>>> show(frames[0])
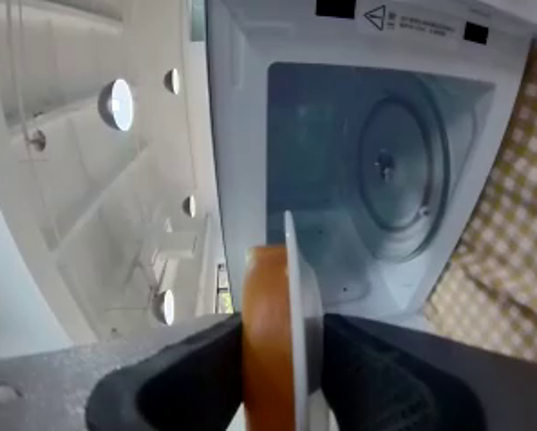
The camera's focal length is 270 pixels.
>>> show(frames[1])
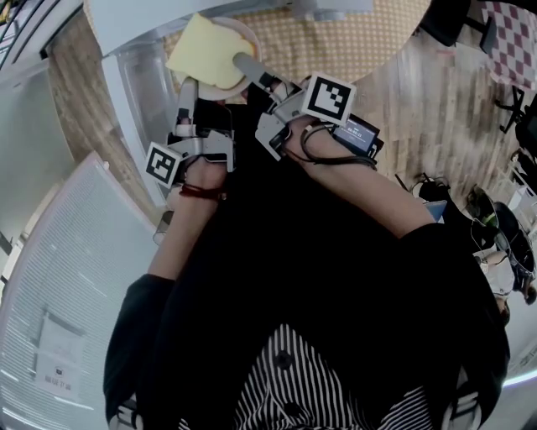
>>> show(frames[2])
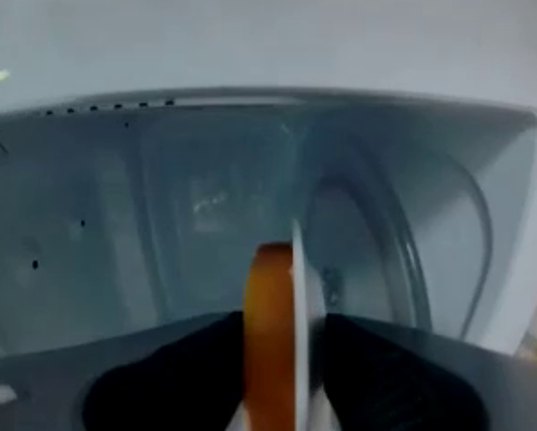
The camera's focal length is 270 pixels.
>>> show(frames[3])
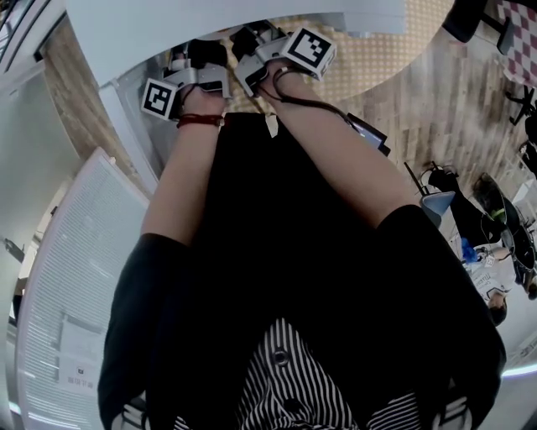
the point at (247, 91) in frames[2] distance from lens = 36 mm
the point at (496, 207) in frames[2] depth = 70 mm
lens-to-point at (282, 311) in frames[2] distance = 97 mm
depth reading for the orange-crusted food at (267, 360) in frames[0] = 93 mm
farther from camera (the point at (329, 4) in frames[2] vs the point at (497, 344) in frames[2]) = the point at (497, 344) in frames[2]
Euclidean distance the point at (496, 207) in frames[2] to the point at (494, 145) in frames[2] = 19 mm
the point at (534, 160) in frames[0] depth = 168 mm
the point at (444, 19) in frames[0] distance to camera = 120 mm
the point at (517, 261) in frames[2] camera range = 65 mm
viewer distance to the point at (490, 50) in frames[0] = 134 mm
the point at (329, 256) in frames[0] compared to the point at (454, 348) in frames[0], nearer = the point at (454, 348) in frames[0]
